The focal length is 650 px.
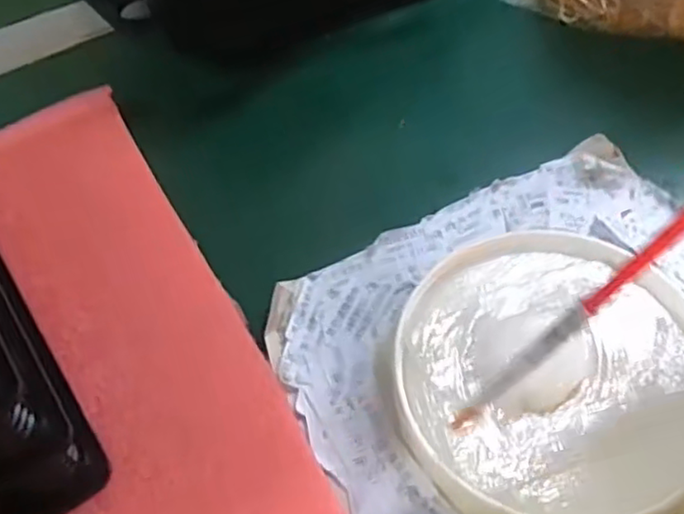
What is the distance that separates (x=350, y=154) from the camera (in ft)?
1.347

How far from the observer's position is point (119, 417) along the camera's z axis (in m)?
0.247

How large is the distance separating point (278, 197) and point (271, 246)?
0.098 ft

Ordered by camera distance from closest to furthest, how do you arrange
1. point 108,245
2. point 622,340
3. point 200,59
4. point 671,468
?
point 671,468
point 622,340
point 108,245
point 200,59

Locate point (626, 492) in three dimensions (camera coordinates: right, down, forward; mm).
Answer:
(99, 82, 221)

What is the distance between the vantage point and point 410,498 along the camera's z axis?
0.753ft

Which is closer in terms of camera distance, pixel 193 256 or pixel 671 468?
pixel 671 468

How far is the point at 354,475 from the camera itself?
23.7 cm

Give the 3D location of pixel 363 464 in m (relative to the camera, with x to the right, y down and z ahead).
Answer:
(0.008, 0.077, 0.239)

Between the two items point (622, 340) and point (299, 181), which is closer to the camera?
point (622, 340)

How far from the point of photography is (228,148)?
375 mm

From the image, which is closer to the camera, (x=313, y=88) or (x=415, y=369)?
(x=415, y=369)

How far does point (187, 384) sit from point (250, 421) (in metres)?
0.030

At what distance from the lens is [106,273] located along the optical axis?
279 millimetres

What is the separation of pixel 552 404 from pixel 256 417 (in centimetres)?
11.0

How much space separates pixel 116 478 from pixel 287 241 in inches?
7.47

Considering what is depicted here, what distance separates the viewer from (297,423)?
24.5 cm

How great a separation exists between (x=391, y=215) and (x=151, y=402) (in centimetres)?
22.0

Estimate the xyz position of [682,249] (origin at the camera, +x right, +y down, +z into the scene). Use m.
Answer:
(0.151, -0.004, 0.282)

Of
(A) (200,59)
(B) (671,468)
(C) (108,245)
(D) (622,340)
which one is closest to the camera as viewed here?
(B) (671,468)

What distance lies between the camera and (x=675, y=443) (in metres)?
0.229

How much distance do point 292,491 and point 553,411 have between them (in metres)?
0.098

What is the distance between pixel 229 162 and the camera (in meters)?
0.376
